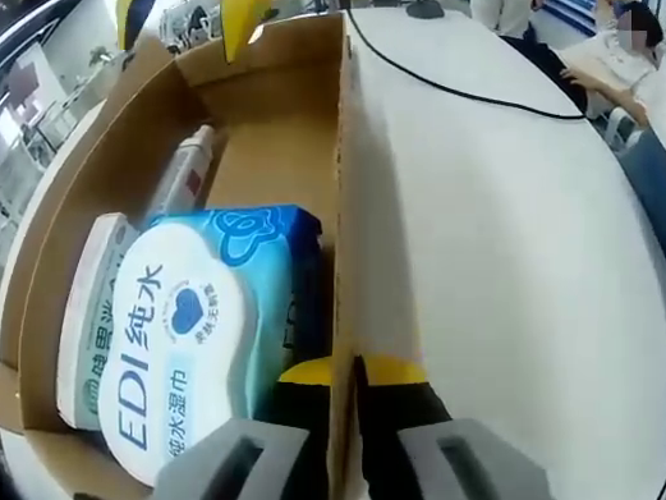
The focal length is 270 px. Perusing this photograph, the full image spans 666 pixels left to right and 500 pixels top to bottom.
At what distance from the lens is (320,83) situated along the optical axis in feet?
0.64

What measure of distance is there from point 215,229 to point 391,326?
0.316 feet

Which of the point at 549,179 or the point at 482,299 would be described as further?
the point at 549,179

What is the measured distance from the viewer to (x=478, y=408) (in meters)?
0.10

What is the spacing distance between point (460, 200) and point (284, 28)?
0.594 feet

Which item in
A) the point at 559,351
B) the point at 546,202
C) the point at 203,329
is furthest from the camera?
the point at 546,202

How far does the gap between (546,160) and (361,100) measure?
0.18 m

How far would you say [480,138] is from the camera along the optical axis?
0.18 metres

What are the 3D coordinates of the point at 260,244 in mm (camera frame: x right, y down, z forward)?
(-28, -2, 99)

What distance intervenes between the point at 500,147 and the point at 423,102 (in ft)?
0.28

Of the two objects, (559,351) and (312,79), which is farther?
(312,79)

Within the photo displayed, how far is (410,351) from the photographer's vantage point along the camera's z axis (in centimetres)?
12.5

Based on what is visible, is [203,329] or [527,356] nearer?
[203,329]

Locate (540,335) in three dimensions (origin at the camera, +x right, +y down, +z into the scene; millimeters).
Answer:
(114, 50, 112)

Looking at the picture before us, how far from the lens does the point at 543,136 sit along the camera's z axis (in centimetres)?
17.9

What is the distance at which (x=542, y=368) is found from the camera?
0.339ft

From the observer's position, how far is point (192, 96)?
0.635 feet

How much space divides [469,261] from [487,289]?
0.02 m

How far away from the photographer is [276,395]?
0.246 feet

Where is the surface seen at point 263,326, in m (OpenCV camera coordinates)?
(-0.023, 0.025, 0.085)

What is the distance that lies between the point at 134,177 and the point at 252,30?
12.2 centimetres

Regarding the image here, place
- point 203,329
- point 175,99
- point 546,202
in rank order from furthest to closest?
point 175,99 → point 546,202 → point 203,329

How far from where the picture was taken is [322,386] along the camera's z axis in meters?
0.08
